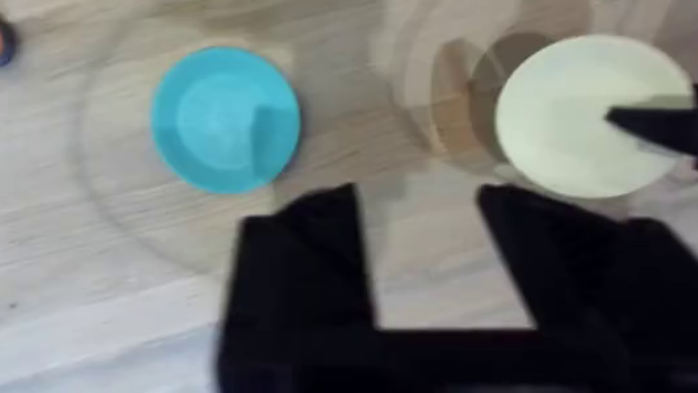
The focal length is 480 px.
From the image, the width of the teal plate located at (225, 118) is estimated at 12 cm.
The yellow plate located at (582, 115) has a depth from the camera of 33 cm.
The teal plate located at (225, 118) has a depth from the camera of 38 cm.
